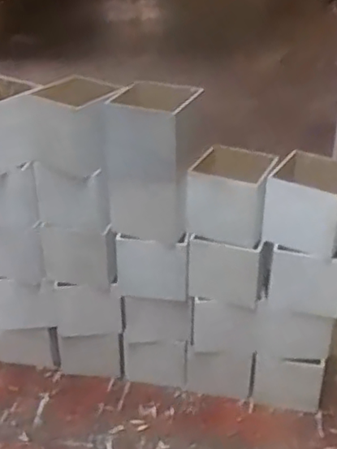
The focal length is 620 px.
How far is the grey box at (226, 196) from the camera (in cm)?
98.0
